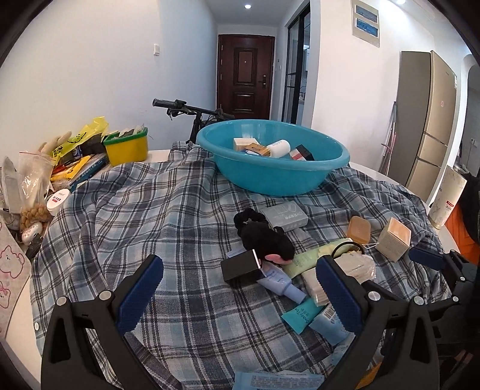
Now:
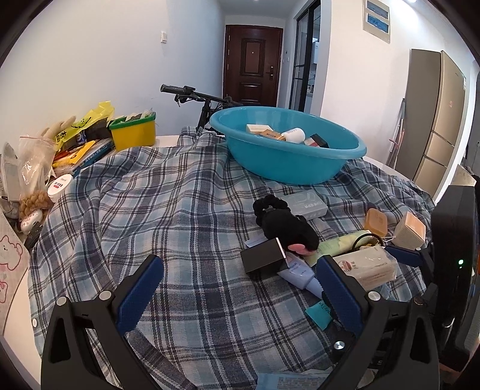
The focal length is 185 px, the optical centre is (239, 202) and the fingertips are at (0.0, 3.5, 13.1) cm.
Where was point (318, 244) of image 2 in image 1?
[293, 254]
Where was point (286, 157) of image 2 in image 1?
[268, 171]
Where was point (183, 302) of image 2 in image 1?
[169, 307]
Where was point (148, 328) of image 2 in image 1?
[138, 328]
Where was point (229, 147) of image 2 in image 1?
[216, 161]
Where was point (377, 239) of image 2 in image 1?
[358, 246]
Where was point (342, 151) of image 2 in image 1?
[324, 162]
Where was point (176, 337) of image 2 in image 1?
[162, 337]
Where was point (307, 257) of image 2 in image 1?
[285, 266]
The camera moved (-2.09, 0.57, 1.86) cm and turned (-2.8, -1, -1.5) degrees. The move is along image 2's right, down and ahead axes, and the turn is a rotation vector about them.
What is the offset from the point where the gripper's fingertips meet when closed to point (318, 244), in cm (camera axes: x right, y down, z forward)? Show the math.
Match in image 1: (293, 254)
Lens distortion: too large to triangulate
Depth ≈ 19.0 cm
Right of the camera ≈ 8.8 cm
Down from the camera ≈ 4.7 cm
From the fingertips = (right, down, depth) − fingertips = (8.8, 4.7, 19.0) − (0.0, 3.5, 13.1) = (8.8, 1.2, 5.9) cm
Between the fingers? no
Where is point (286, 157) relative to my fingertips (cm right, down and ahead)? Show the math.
Match in image 1: (268, 171)
Lens distortion: too large to triangulate
Depth ≈ 27.2 cm
Right of the camera ≈ 7.1 cm
Down from the camera ≈ -7.0 cm
From the fingertips = (right, down, depth) − fingertips = (7.1, -7.0, 27.2) − (0.0, 3.5, 13.1) = (7.1, -10.5, 14.1) cm
Between the fingers? no
